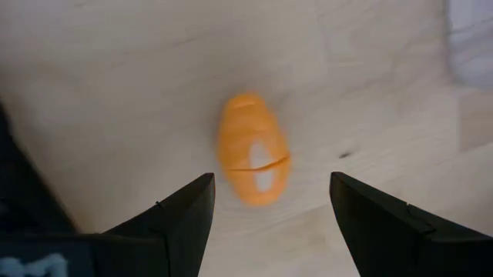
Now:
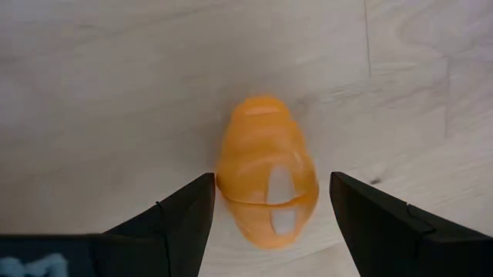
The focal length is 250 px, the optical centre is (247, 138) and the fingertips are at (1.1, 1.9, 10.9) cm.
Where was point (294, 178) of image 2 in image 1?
[269, 149]
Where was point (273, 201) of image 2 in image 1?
[254, 166]
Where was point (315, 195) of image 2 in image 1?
[288, 162]
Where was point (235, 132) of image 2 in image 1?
[226, 121]
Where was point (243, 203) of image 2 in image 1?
[233, 169]
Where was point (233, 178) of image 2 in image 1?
[225, 153]
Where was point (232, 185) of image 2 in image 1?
[224, 159]
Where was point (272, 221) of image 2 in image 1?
[255, 182]
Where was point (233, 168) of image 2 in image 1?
[226, 145]
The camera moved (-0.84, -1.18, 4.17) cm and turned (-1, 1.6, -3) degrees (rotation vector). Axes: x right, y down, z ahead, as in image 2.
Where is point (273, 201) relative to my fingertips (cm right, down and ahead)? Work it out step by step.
Same point in image 1: (254, 166)
Lens distortion: small
With the camera's turn undone = (254, 166) rotated by (1, -1.6, 3) degrees = (246, 162)
Disparity in y = 162 - 201 = -39 px
Pixels from centre = 162 - 138 = 24 px
Depth = (focal length × move down - pixels from centre × move ahead) / disparity = (250 × (-1.18) - 24 × 4.17) / (-39) = (-295 - 100.08) / (-39) = -395.08 / (-39) = 10.1 cm
Right of the camera = (x - centre x) × depth / focal length = (273 - 247) × 10.1 / 250 = 1.1 cm
Down from the camera = (y - centre y) × depth / focal length = (201 - 138) × 10.1 / 250 = 2.5 cm
From the fingertips = (right, down, depth) - fingertips = (1.1, 2.5, 10.1) - (1.1, 1.9, 10.9) = (0.0, 0.6, -0.8) cm
Is that point where the fingertips would close? yes
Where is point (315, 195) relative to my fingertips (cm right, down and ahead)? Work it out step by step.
Same point in image 1: (288, 162)
Lens distortion: small
With the camera's turn undone = (288, 162) rotated by (1, -1.6, 3) degrees = (280, 159)
Disparity in y = 159 - 195 = -36 px
Pixels from centre = 159 - 138 = 21 px
Depth = (focal length × move down - pixels from centre × move ahead) / disparity = (250 × (-1.18) - 21 × 4.17) / (-36) = (-295 - 87.57) / (-36) = -382.57 / (-36) = 10.6 cm
Right of the camera = (x - centre x) × depth / focal length = (315 - 247) × 10.6 / 250 = 2.9 cm
Down from the camera = (y - centre y) × depth / focal length = (195 - 138) × 10.6 / 250 = 2.4 cm
From the fingertips = (right, down, depth) - fingertips = (2.9, 2.4, 10.6) - (1.1, 1.9, 10.9) = (1.8, 0.5, -0.3) cm
Is that point where the fingertips would close? yes
